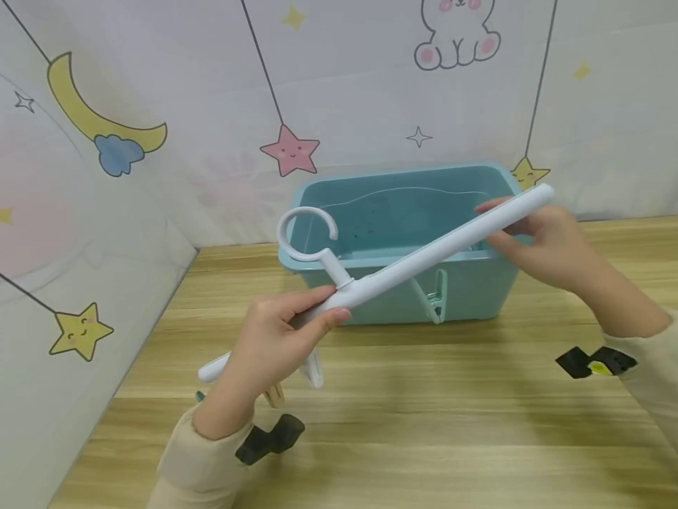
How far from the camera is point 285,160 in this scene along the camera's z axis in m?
0.618

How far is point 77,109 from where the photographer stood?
534 millimetres

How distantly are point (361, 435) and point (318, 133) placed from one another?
49.5cm

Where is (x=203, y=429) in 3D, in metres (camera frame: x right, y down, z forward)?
(-0.108, 0.154, 0.279)

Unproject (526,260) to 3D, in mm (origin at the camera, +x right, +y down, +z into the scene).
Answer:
(169, 6, 307)

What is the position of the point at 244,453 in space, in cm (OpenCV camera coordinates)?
(-8.0, 18.7, 29.6)

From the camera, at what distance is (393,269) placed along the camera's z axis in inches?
11.69

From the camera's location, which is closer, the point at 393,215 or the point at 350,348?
the point at 350,348

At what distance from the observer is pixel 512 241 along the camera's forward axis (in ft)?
1.026

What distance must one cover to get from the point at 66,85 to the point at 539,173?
761mm

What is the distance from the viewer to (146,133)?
577mm

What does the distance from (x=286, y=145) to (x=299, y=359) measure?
0.440m

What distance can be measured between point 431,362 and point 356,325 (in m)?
0.126

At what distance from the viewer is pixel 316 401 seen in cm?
45.4

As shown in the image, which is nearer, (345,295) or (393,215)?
(345,295)

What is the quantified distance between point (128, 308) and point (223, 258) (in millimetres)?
202

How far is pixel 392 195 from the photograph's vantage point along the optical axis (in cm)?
57.5

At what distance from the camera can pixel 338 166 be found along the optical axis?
606mm

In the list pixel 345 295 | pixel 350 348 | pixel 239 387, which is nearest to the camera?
pixel 239 387

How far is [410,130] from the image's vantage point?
547mm

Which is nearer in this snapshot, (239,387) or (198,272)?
(239,387)

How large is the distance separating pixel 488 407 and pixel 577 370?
129 mm

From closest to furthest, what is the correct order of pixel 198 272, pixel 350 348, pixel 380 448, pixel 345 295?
pixel 345 295 < pixel 380 448 < pixel 350 348 < pixel 198 272
